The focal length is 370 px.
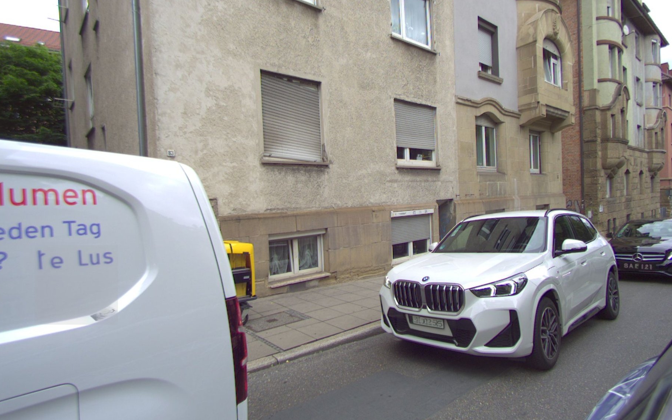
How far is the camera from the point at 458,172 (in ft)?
36.9

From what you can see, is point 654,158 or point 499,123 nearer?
point 499,123

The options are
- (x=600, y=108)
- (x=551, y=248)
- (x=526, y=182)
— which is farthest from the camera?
(x=600, y=108)

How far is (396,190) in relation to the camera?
9344 mm

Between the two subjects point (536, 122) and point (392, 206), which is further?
point (536, 122)

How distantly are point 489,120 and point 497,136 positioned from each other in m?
0.75

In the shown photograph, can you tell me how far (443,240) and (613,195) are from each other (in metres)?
22.4

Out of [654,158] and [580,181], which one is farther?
[654,158]

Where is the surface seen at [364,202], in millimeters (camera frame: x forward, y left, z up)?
(8581, -670, 175)

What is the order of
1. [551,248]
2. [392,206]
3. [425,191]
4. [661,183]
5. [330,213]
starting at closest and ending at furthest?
1. [551,248]
2. [330,213]
3. [392,206]
4. [425,191]
5. [661,183]

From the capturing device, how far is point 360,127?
336 inches

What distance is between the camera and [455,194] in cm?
1114

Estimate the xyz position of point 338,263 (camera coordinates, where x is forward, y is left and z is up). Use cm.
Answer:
(794, -6, -111)

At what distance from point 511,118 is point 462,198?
443 cm

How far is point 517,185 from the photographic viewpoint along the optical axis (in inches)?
544

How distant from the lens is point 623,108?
2098 cm

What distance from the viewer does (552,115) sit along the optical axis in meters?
15.5

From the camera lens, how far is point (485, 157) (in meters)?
12.9

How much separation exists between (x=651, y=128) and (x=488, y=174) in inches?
982

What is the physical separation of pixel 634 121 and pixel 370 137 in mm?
25748

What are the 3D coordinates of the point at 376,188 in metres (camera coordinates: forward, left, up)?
(8.89, -0.98, 0.50)

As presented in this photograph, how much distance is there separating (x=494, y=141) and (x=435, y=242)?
30.8 feet

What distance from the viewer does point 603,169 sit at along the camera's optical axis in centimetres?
2053
